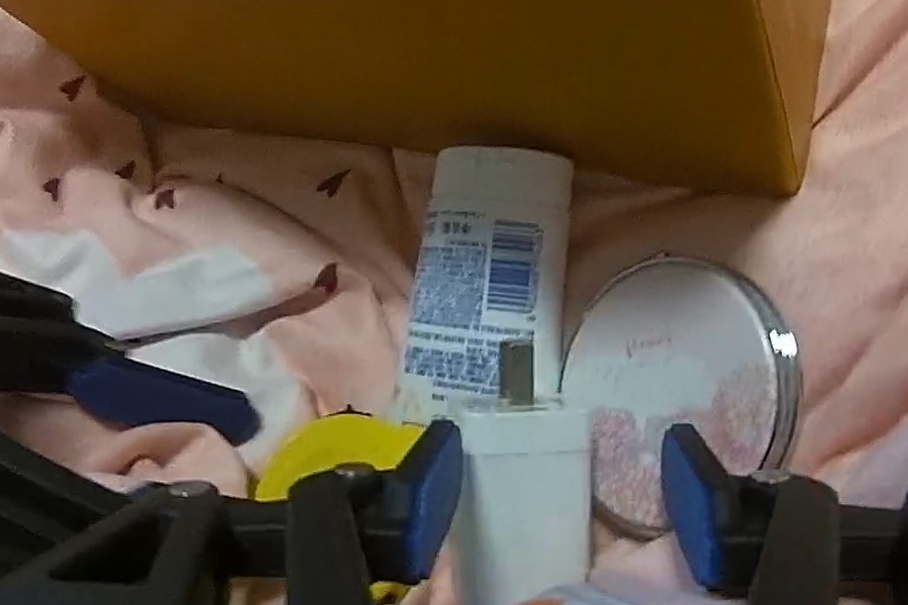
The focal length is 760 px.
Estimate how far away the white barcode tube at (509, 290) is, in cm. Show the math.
Real size ≈ 4.6 cm
Edge pixels: (415, 279), (563, 297)
Size in pixels = √((563 - 415)² + (297 - 279)²) = 149 px
Depth = focal length · real size / size in pixels = 760 · 4.6 / 149 = 23.5 cm
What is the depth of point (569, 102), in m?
0.187
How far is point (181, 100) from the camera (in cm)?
27.6
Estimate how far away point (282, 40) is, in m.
0.199
